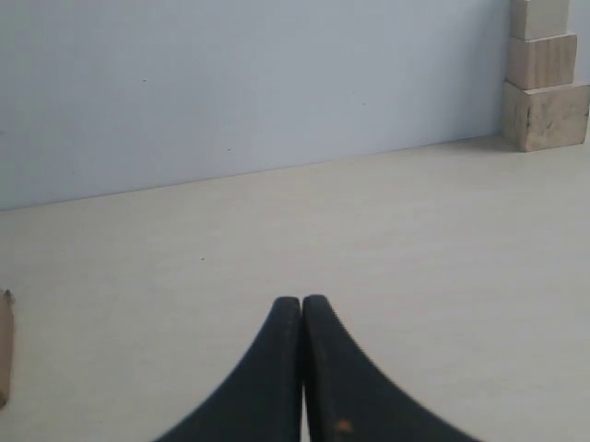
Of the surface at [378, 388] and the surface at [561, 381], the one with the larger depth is the surface at [561, 381].
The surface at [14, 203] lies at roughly 0.728 m from the camera.
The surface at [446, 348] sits 0.351 m from the camera.
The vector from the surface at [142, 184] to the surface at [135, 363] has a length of 0.375 m.
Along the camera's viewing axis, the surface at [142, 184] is 0.713 m out.
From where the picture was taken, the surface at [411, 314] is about 0.389 m away.
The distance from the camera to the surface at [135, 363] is 0.393 m.
